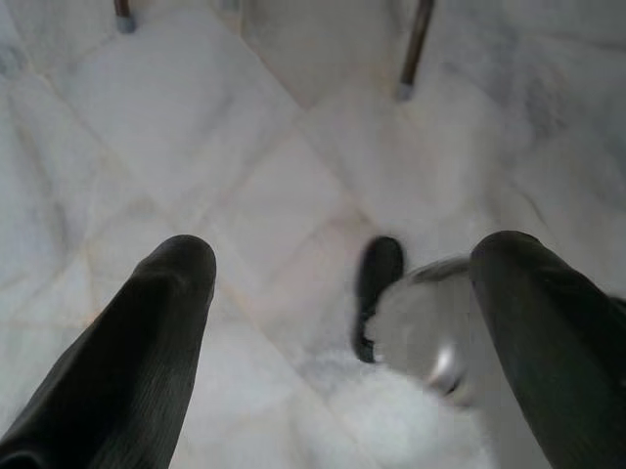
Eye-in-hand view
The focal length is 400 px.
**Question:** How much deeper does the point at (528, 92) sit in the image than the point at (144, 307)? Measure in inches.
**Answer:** 20.4

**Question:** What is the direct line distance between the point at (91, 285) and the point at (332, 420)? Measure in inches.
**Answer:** 17.6

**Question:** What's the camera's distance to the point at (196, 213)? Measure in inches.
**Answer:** 24.7

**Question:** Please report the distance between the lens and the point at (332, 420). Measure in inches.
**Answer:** 24.4

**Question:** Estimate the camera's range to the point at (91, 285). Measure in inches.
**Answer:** 25.4

